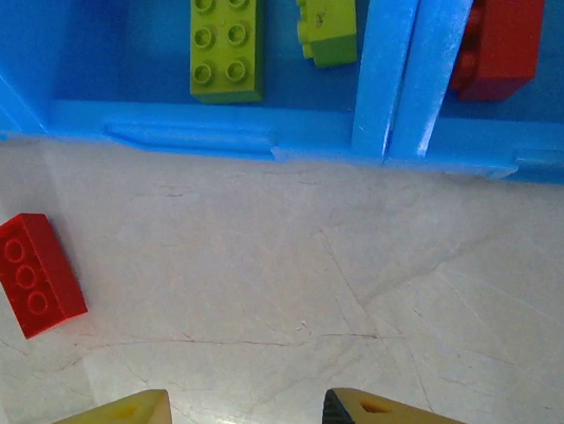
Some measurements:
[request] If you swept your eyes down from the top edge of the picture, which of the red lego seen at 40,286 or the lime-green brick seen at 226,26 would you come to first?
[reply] the lime-green brick
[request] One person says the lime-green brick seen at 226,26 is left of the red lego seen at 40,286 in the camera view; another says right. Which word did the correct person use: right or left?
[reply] right
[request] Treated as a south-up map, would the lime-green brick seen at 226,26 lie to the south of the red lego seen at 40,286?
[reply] yes
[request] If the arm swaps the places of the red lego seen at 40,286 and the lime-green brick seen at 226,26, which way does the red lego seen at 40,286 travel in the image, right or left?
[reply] right
